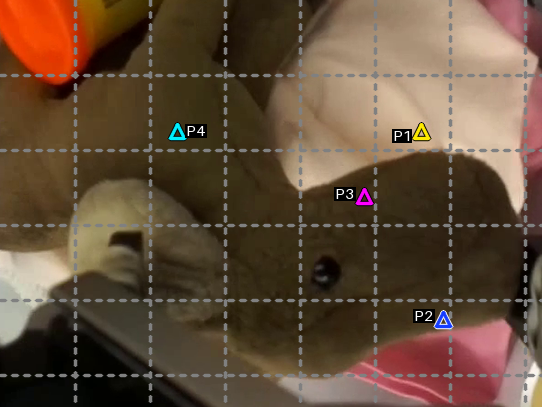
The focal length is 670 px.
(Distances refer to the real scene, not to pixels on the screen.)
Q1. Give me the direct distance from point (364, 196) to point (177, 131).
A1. 5.2 cm

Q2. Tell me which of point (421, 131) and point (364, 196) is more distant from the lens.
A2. point (421, 131)

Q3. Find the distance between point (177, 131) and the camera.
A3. 17.3 cm

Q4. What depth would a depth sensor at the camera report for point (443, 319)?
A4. 15.1 cm

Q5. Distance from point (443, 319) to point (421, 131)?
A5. 9.4 cm

